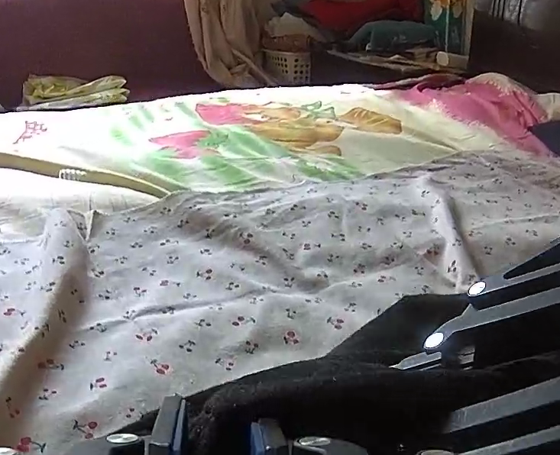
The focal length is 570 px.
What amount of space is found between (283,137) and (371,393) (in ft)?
2.60

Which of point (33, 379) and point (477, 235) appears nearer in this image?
point (33, 379)

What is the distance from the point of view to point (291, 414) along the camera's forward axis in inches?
5.37

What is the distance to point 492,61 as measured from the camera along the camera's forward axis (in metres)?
1.66

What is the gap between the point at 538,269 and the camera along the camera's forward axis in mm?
192

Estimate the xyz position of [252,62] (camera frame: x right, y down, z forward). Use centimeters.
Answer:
(-9.9, -66.2, 221.1)

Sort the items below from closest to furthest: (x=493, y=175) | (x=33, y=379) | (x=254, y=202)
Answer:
(x=33, y=379) → (x=254, y=202) → (x=493, y=175)

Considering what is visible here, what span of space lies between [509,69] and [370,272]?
4.386 feet

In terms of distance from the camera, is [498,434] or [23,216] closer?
[498,434]

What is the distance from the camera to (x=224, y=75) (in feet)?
7.00

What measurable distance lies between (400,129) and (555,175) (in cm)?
27.7

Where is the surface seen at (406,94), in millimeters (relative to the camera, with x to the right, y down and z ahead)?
(313, -327, 1346)

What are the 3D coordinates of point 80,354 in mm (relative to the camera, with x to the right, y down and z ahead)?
(-141, 89, 379)

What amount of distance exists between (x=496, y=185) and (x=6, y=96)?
5.643 ft

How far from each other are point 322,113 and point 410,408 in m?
0.99

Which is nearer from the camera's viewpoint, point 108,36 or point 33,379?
point 33,379

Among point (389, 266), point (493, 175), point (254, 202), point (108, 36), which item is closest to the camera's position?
point (389, 266)

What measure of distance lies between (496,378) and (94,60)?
82.30 inches

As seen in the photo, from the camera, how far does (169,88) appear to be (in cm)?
210.9

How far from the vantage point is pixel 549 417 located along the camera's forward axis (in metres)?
0.14

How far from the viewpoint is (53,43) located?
75.03 inches

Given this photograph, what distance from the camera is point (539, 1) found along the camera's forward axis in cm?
147.2

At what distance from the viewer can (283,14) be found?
2325mm
